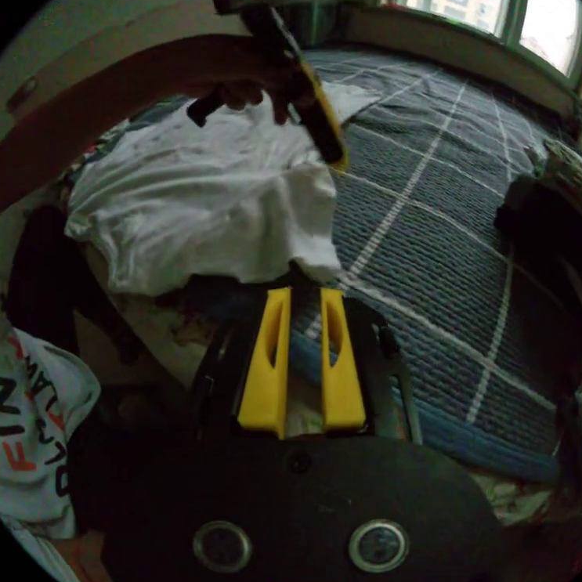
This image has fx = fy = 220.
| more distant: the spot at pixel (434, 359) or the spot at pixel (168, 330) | The spot at pixel (168, 330) |
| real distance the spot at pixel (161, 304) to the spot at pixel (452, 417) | 406mm |
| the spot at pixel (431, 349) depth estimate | 220mm |
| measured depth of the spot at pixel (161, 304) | 295mm |
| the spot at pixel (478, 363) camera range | 203mm |
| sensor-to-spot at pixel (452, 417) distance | 183mm |
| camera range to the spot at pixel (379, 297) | 254mm |
